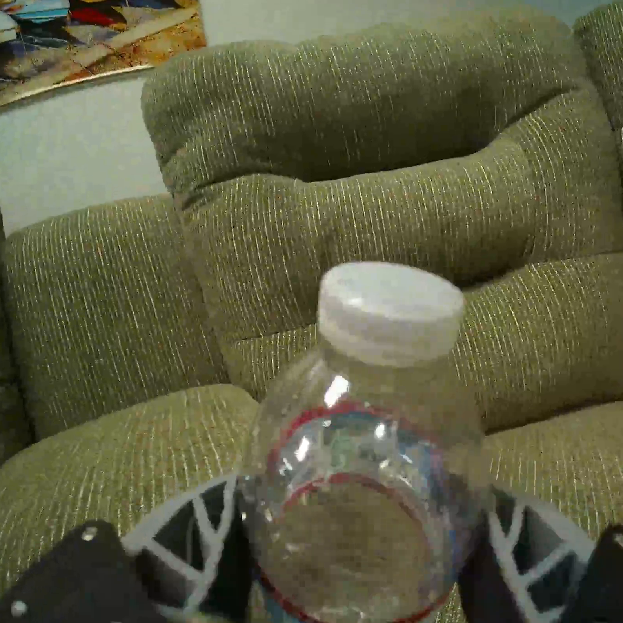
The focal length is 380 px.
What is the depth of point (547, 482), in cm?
36.9
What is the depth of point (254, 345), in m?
0.52
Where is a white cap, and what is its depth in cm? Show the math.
Position in the image: (384, 313)
Endpoints: (318, 309), (461, 320)
Size in pixels = sqrt((461 - 318)^2 + (320 - 309)^2) = 143 px
Real size: about 2.8 cm
Depth = focal length * real size / size in pixels = 380 * 2.8 / 143 = 7.4 cm
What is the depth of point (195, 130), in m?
0.50
